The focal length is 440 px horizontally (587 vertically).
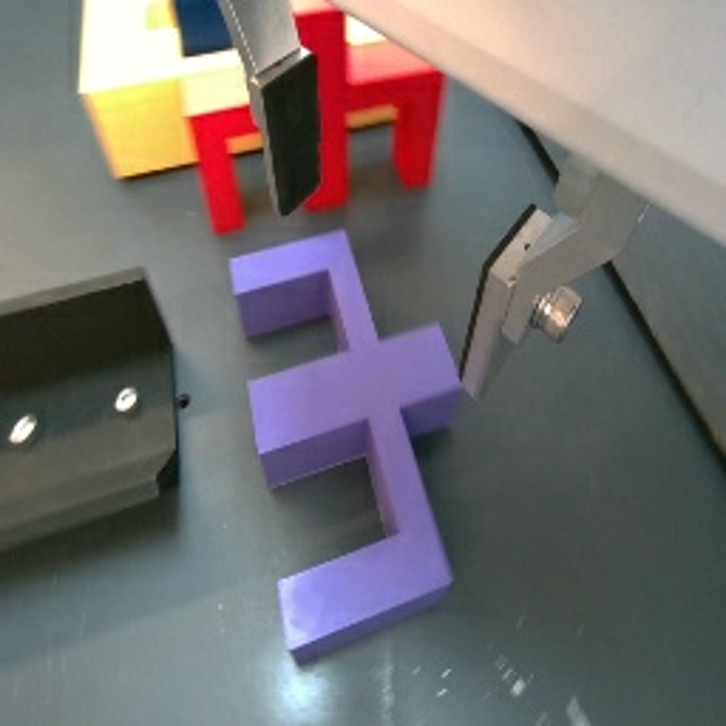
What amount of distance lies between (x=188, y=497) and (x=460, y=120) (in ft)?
0.959

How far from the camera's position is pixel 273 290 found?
24.3 centimetres

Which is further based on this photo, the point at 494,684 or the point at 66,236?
the point at 66,236

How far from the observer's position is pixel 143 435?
22.6 cm

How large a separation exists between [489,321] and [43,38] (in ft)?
1.546

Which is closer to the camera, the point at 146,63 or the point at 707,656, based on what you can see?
the point at 707,656

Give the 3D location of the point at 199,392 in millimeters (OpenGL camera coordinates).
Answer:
(-86, -13, -245)

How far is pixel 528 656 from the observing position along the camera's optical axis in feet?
0.630

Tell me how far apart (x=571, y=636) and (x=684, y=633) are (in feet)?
0.169

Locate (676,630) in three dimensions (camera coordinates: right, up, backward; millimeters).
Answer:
(145, -91, -198)

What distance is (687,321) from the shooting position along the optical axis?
246 mm

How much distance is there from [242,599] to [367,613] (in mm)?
64

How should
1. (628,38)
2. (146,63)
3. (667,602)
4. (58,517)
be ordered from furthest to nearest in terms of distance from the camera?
(146,63)
(667,602)
(58,517)
(628,38)

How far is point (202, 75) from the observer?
25.8cm

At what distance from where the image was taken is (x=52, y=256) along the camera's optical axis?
28.6 cm

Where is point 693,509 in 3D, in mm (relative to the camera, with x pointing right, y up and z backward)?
(171, -56, -222)

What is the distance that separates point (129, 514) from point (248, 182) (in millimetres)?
188

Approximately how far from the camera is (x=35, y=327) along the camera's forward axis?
215 millimetres

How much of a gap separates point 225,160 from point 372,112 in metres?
0.129

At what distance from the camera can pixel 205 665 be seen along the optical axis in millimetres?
189

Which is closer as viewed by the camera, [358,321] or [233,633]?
[233,633]

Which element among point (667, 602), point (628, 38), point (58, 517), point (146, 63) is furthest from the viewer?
point (146, 63)

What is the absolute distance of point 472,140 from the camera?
345mm
